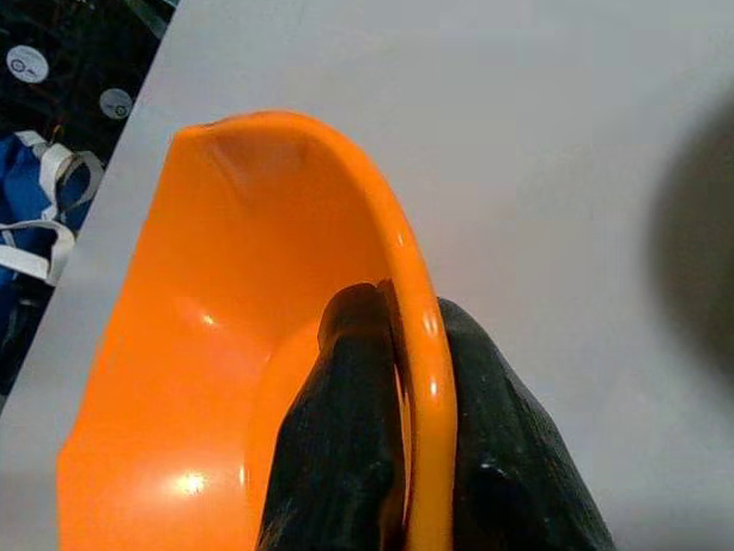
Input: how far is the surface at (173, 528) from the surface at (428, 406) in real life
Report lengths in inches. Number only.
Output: 6.2
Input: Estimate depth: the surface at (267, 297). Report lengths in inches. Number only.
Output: 6.7
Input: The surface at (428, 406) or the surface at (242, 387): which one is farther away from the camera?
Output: surface at (242, 387)
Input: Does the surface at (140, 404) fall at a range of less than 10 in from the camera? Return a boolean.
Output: true
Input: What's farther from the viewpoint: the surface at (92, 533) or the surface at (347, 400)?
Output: surface at (92, 533)
